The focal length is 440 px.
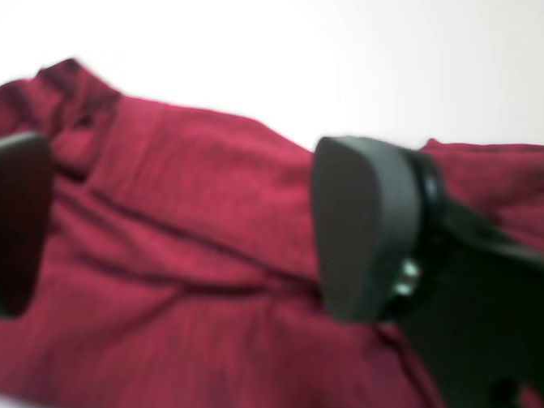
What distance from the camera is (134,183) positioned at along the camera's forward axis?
225 millimetres

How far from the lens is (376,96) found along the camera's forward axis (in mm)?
307

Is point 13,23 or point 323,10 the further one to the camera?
point 323,10

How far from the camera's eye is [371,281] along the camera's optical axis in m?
0.08

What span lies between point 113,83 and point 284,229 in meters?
0.13

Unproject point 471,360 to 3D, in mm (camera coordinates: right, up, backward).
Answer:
(30, -24, -75)

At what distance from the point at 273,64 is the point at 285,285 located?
14.2cm

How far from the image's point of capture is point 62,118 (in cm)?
22.3

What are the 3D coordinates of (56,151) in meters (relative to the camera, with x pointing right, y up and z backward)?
(-0.113, 0.028, -0.215)

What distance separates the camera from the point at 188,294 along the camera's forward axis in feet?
0.71

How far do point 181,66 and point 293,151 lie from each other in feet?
0.28

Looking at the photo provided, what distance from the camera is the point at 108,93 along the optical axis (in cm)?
23.7

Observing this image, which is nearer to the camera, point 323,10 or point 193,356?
point 193,356

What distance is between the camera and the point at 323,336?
0.23m

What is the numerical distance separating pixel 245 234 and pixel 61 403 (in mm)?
119

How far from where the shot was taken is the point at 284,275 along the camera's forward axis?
238 mm

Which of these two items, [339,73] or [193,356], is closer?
[193,356]

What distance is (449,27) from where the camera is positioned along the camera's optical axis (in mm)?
361

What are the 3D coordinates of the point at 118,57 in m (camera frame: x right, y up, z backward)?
(-0.091, 0.088, -0.248)

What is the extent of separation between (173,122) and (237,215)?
0.07 meters

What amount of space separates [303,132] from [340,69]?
0.06 meters
